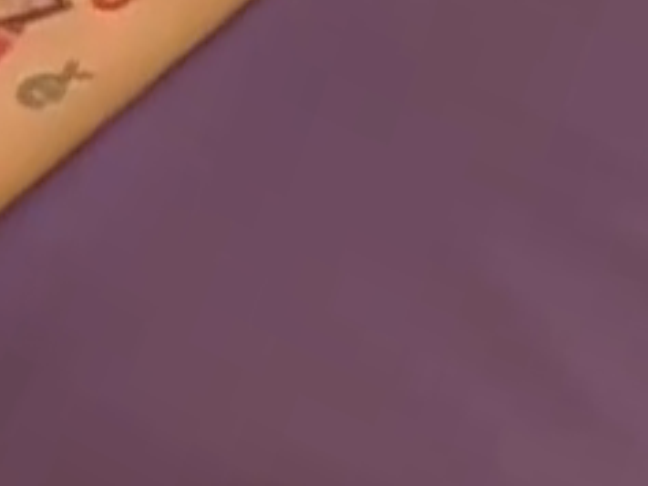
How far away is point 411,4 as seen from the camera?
56.2 cm

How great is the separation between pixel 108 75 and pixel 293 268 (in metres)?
0.125

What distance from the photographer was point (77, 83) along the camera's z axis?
572mm

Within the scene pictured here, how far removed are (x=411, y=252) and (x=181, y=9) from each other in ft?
0.497

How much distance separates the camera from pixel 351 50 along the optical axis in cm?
54.7

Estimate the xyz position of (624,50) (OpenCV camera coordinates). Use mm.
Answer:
(99, -63, 550)

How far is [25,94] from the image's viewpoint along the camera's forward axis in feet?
1.870

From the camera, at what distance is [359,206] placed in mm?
510

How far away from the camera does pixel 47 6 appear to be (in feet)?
1.985

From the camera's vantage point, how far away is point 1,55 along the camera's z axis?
587 mm

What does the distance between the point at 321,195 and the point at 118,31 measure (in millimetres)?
126

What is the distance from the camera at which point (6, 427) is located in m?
0.431

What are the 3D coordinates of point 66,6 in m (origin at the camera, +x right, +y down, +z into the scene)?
(-0.095, -0.087, 0.605)

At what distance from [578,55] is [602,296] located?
9.5cm

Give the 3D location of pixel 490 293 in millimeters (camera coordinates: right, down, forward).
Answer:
(50, 15, 496)

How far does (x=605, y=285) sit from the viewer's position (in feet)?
1.630
